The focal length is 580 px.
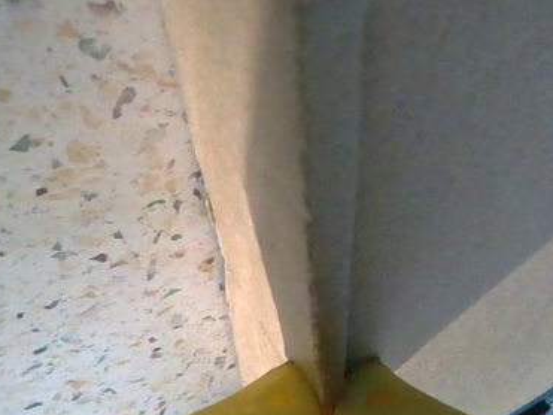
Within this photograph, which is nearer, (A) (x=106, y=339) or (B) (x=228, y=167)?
(B) (x=228, y=167)

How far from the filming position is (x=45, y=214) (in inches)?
3.39

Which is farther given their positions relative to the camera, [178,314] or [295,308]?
[178,314]

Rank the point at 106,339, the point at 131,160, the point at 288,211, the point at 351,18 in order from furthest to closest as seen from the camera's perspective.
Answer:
the point at 106,339 → the point at 131,160 → the point at 288,211 → the point at 351,18

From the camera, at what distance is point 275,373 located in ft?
0.288

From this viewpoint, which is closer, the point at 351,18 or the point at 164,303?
the point at 351,18

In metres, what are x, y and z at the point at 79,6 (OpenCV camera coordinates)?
(-0.023, -0.024, 0.069)

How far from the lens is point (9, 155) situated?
77mm

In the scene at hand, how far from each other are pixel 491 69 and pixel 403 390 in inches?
1.86

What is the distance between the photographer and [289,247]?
0.069 meters

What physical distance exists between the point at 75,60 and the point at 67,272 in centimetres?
3.7

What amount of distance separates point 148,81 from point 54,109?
0.013 metres

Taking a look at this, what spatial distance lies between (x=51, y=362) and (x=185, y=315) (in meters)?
0.026

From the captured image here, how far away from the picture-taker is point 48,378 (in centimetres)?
11.0

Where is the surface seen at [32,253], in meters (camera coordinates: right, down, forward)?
(-0.036, 0.007, 0.089)

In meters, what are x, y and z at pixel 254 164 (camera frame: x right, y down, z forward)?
(-0.003, -0.005, 0.069)

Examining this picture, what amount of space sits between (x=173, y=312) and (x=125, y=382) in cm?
2.1

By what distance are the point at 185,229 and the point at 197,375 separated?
51mm

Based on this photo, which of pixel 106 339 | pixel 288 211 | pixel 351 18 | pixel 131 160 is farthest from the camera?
pixel 106 339

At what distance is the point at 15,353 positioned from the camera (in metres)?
0.102

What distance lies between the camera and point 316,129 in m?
0.052

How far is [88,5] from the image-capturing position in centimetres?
7.0

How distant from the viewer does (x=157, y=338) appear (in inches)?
4.77
